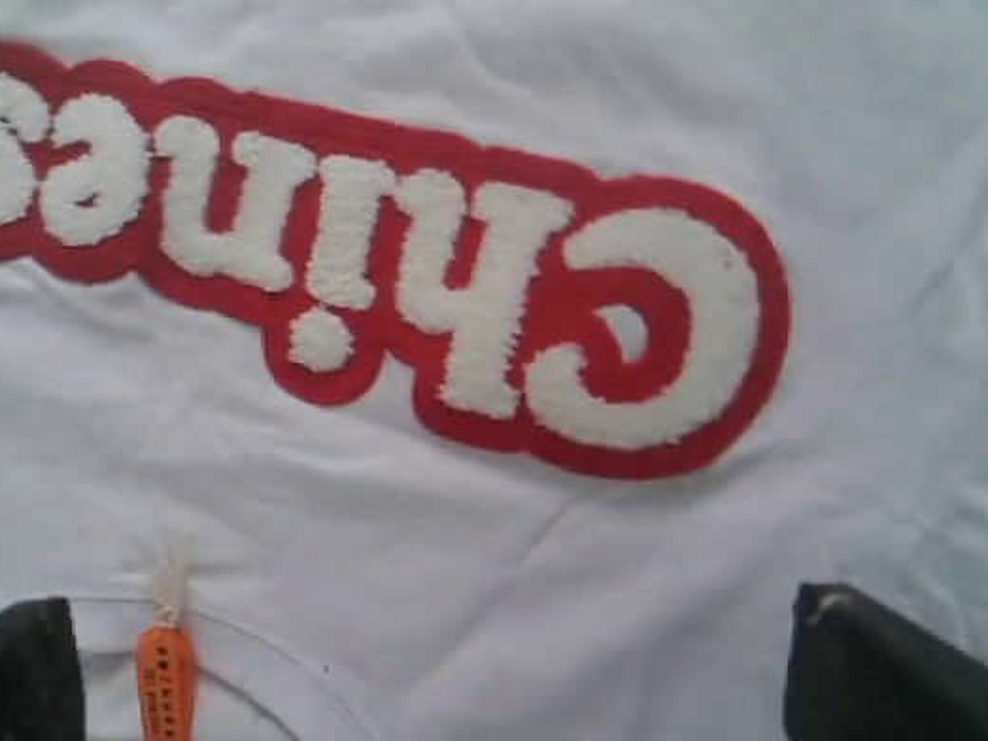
**move needed by the fingertips to reach the red logo, gripper frame**
left: 0.028 metres / up: 0.023 metres / forward: 0.177 metres

**lateral delta fingertips to the ribbed collar**
left: 0.039 metres

**What lateral correction lines the TCP up with the orange neck tag?**
left: 0.083 metres

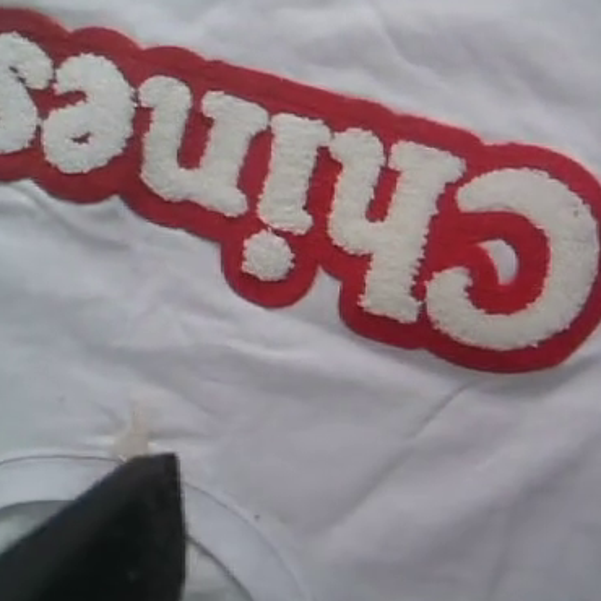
**move needed by the fingertips to reach the logo near (273, 185), gripper frame**
left: 0.056 metres / up: 0.004 metres / forward: 0.200 metres

**lateral delta fingertips to the collar near (249, 575)**
left: 0.069 metres

